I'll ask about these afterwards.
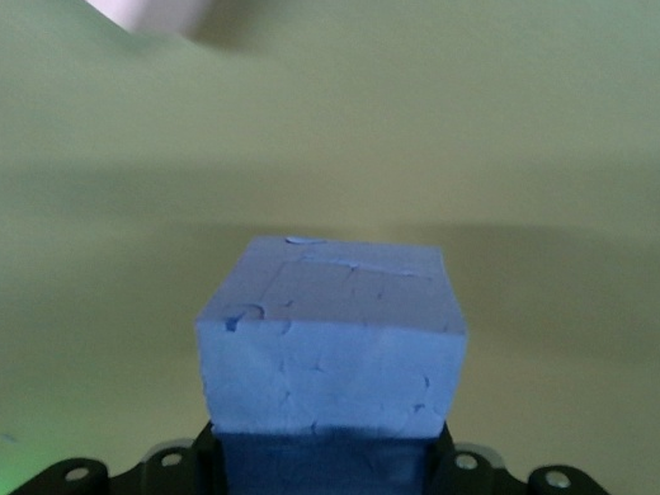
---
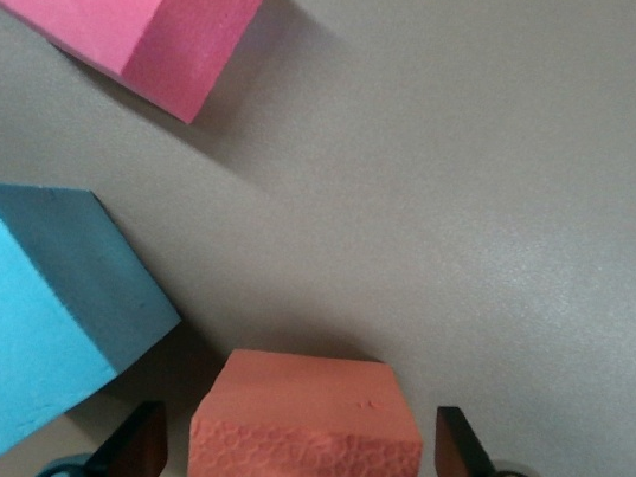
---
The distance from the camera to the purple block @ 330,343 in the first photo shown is 0.119 m.
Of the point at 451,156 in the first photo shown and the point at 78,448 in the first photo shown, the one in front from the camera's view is the point at 451,156 in the first photo shown.
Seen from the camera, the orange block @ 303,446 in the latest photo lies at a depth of 0.114 m.
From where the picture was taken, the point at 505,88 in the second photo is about 0.170 m away.
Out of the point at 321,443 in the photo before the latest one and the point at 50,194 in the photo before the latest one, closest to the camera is the point at 321,443 in the photo before the latest one.
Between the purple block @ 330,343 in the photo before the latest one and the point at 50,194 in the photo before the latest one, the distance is 0.238 m.
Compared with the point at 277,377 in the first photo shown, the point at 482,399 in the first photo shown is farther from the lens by 0.170 m.
